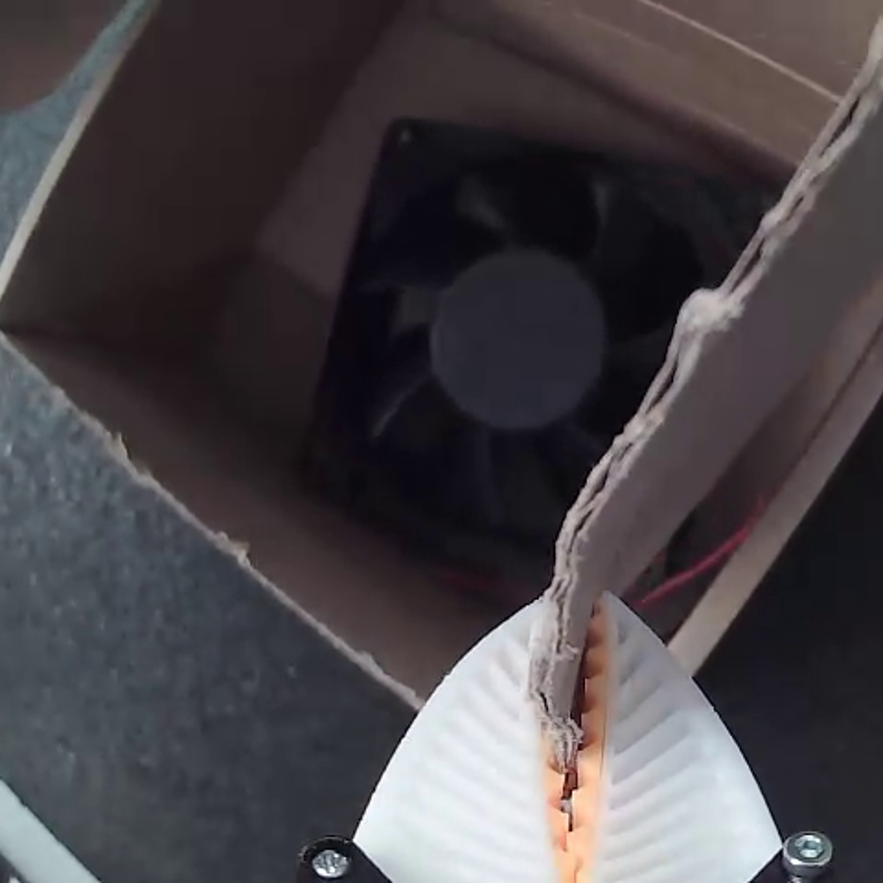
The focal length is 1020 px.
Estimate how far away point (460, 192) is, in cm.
23.2
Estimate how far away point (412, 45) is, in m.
0.264
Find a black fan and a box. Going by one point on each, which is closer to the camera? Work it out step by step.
Black fan: pixel (521, 284), depth ~ 22.4 cm
Box: pixel (166, 284), depth ~ 25.0 cm
Comparison: 22.4 < 25.0
Closer to the camera: black fan
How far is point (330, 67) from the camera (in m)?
0.255
